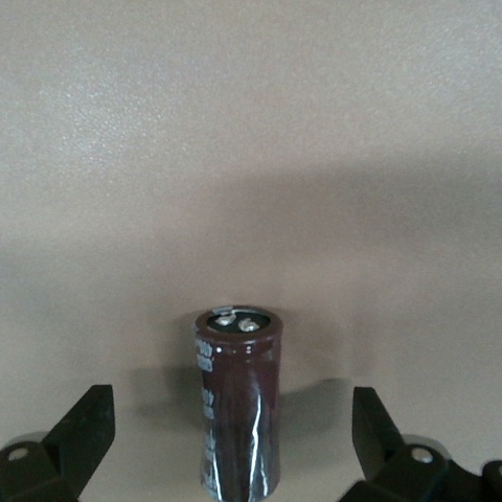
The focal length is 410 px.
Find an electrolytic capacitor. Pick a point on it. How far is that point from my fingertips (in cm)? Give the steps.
Where the fingertips would meet: pixel (233, 408), depth ~ 16.4 cm
Electrolytic capacitor: pixel (237, 339), depth ~ 12.5 cm
Ahead = object depth - fingertip depth = 12.5 - 16.4 = -3.9 cm
Right of the fingertips ~ 0.4 cm
Down from the fingertips ~ -3.6 cm
Distance = sqrt(ahead**2 + right**2 + down**2) = sqrt((-3.9)**2 + 0.4**2 + (-3.6)**2) = 5.3 cm
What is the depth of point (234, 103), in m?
0.132
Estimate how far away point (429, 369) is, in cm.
15.1
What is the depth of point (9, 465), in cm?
10.0
